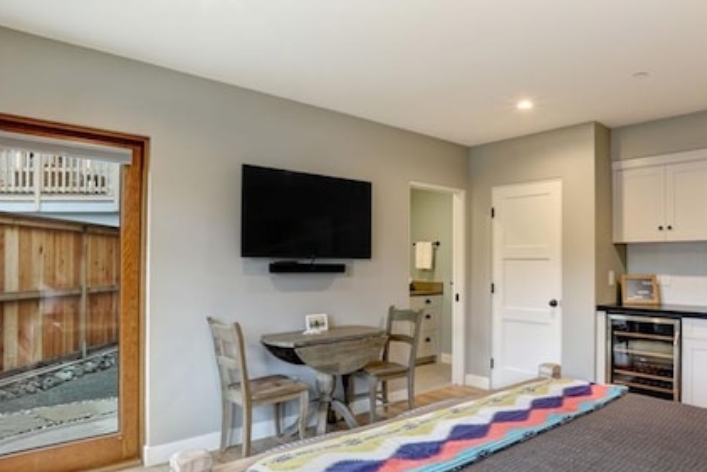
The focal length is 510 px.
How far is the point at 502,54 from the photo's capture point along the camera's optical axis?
9.21ft

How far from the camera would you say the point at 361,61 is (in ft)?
9.93

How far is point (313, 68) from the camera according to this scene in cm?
318

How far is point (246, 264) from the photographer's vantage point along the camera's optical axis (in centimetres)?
360

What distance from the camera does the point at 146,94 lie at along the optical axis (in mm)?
3271

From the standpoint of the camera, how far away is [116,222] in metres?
3.31

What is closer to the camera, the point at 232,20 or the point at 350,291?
the point at 232,20

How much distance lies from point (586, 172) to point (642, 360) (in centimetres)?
157

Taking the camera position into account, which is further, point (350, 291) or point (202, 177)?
point (350, 291)

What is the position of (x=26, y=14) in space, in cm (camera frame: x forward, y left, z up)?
(273, 154, 105)

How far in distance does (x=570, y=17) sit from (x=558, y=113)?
1585 millimetres

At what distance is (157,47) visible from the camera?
9.92 feet

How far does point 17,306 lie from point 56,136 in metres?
0.95

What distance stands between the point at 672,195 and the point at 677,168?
21cm

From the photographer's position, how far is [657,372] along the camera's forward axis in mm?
3543

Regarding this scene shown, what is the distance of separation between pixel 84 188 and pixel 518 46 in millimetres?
2620

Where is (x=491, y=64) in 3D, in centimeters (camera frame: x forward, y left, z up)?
(296, -83, 101)

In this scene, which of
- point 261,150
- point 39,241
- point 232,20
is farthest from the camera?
point 261,150

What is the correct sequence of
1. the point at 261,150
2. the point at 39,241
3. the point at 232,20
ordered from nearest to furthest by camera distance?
the point at 232,20 → the point at 39,241 → the point at 261,150

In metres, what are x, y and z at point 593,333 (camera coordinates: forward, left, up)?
(3.87, -1.96, -0.79)

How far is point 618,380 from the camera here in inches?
148

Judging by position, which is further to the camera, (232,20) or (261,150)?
(261,150)

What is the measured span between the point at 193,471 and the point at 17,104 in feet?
7.73
